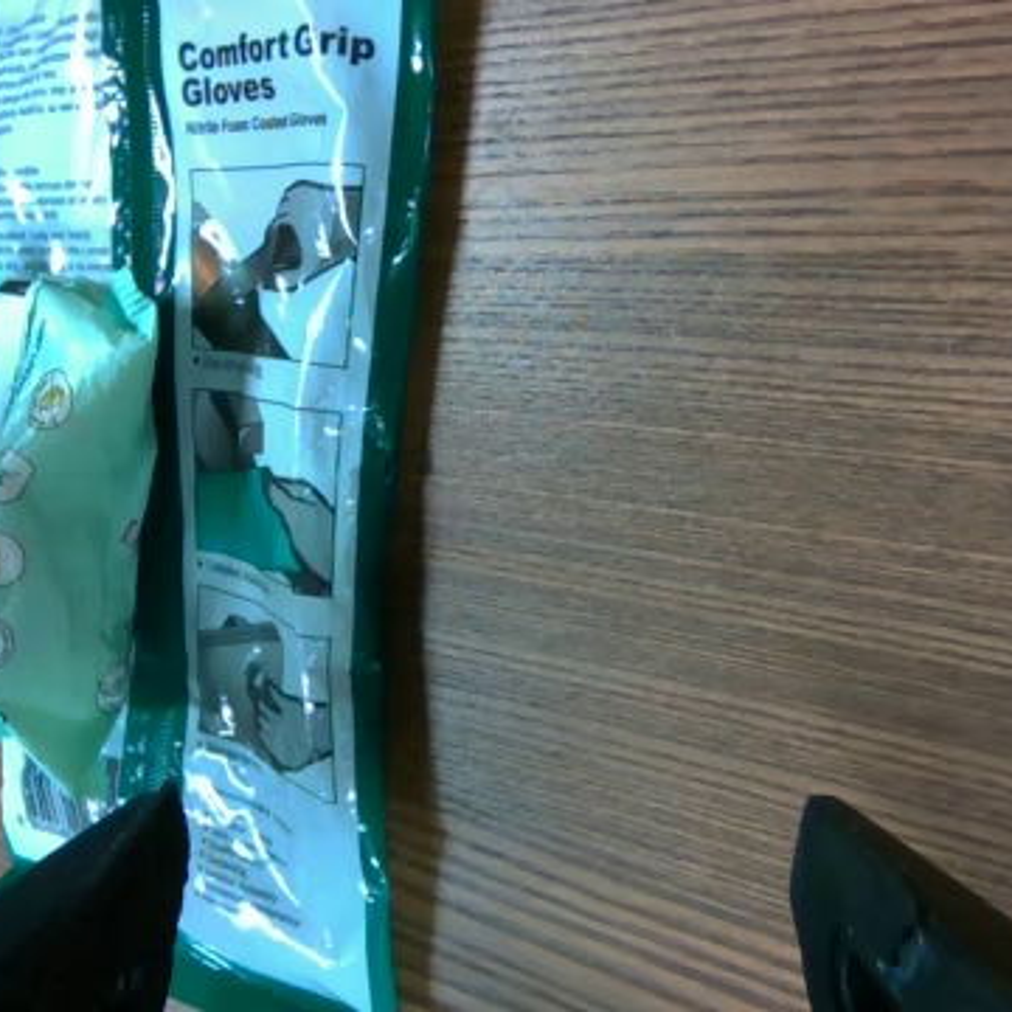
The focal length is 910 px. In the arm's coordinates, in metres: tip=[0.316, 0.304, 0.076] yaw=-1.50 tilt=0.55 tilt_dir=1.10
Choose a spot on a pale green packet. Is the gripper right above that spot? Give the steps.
Pale green packet: pixel (26, 355)
Spot straight below the gripper: (702, 629)
Offset right in the picture ≈ -0.137 m
Offset up in the picture ≈ 0.050 m
Picture right, in the arm's axes = (cos(yaw), sin(yaw)) = (cos(-1.50), sin(-1.50)) = (0.071, -0.997)
Picture up, in the arm's axes = (-sin(yaw), cos(yaw)) = (0.997, 0.071)
Move = offset right · picture right + offset up · picture up = -0.137 · (0.071, -0.997) + 0.050 · (0.997, 0.071) = (0.040, 0.140) m
Target = tip + move = (0.316, 0.304) + (0.040, 0.140) = (0.356, 0.444) m
Length of the move = √(0.040² + 0.140²) = 0.146 m
Lined up (within 0.02 m)? 0.146 ≥ 0.02, so no
